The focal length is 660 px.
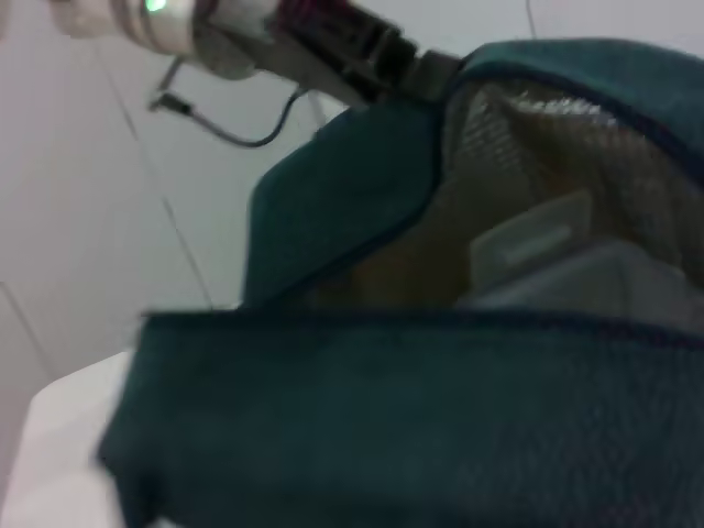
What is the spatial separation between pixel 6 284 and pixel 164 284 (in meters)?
0.29

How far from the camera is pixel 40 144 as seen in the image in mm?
1185

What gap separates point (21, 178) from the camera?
1.20 meters

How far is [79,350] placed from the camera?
137.7 centimetres

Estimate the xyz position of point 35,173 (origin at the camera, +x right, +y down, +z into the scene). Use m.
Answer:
(-0.578, -0.166, 1.202)

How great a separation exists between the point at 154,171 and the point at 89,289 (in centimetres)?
28.1

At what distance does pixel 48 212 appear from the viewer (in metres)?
1.23

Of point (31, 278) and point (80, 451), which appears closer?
point (80, 451)

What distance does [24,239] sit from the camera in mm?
1246

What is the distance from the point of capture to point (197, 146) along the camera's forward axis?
1227 millimetres

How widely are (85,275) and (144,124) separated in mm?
324

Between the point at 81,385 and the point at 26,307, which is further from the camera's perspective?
the point at 26,307

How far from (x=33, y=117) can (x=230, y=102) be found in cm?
33.7

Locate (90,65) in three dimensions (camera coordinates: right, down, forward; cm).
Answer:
(-46.0, -34.4, 115.3)

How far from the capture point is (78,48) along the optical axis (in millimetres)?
1141

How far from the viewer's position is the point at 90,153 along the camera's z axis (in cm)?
120.4

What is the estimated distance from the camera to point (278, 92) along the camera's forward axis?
1.20 metres

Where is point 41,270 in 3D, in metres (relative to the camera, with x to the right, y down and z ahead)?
(-0.605, 0.008, 1.279)

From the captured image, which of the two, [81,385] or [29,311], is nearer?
[81,385]

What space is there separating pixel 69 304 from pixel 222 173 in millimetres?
407

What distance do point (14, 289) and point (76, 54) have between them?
1.527ft
